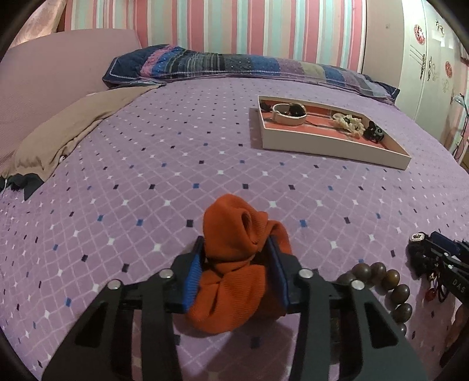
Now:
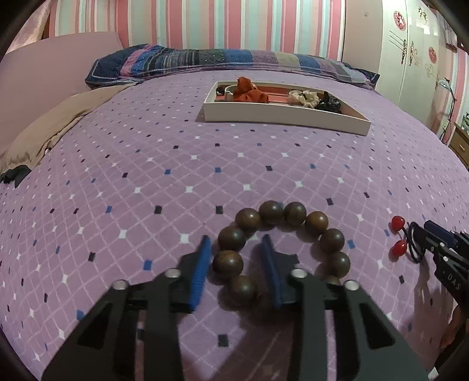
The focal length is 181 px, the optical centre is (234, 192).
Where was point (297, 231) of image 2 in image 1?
[373, 286]
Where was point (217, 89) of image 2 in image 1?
[260, 105]
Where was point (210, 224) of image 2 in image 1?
hidden
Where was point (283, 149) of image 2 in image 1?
[349, 193]
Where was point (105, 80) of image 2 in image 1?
[124, 79]
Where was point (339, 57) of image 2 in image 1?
[360, 68]
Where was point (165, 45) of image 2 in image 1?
[186, 47]
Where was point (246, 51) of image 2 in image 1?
[272, 59]
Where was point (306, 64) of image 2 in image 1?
[331, 77]
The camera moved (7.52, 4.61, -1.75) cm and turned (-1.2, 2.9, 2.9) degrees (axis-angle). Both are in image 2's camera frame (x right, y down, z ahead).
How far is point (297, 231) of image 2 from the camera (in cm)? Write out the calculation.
Same point in image 1: (373, 286)
Lens distortion: too large to triangulate
Depth ≈ 13.7 cm
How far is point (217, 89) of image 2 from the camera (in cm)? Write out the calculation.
Same point in image 1: (260, 105)
Lens distortion: too large to triangulate
Depth ≈ 42.0 cm
